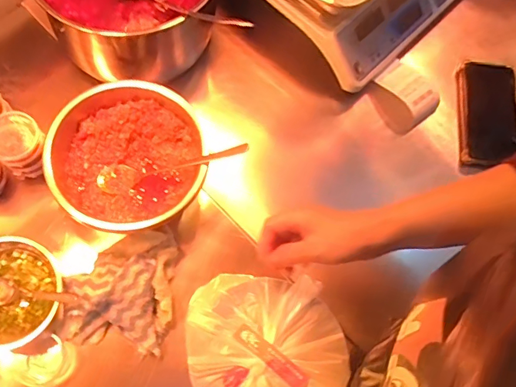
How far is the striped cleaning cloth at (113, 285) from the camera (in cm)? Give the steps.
Edge pixels: (151, 231), (151, 356)
Real size ≈ 15.5 cm
Apparent size = 356 - 231 = 125 px
Focal length ≈ 450 px
Depth = focal length × real size / apparent size = 450 × 15.5 / 125 = 55.8 cm
